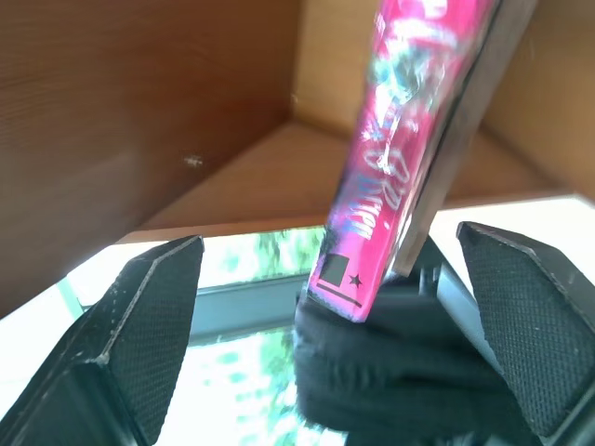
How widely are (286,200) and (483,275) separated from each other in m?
0.147

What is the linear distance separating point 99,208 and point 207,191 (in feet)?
0.242

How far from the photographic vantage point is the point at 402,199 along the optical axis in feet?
0.384

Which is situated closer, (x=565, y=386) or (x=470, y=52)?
(x=565, y=386)

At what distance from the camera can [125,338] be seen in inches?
2.47

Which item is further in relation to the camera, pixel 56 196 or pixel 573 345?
pixel 56 196

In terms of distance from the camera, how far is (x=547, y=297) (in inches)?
2.69

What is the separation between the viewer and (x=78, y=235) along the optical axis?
0.494 ft

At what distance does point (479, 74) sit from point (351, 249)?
0.219 ft

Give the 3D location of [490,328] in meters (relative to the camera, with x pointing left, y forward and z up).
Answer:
(-0.046, 0.087, -0.025)

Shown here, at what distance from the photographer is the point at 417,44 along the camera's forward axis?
99 millimetres

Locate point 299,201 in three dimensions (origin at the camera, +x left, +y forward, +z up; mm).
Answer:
(-1, 225, 14)

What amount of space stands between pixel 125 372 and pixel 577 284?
83mm

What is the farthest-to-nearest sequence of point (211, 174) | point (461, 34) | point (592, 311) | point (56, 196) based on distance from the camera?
point (211, 174) → point (56, 196) → point (461, 34) → point (592, 311)

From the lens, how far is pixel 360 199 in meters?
0.122

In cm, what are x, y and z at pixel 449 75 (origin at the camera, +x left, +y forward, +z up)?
(-4.1, 9.9, 4.1)

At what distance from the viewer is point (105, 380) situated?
0.195 ft

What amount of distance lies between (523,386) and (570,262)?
27 millimetres

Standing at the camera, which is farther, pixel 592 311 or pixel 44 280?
pixel 44 280

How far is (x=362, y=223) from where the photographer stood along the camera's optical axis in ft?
0.407

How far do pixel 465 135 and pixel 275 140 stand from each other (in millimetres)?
170

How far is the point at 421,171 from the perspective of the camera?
0.115 metres

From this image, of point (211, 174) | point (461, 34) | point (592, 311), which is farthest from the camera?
point (211, 174)
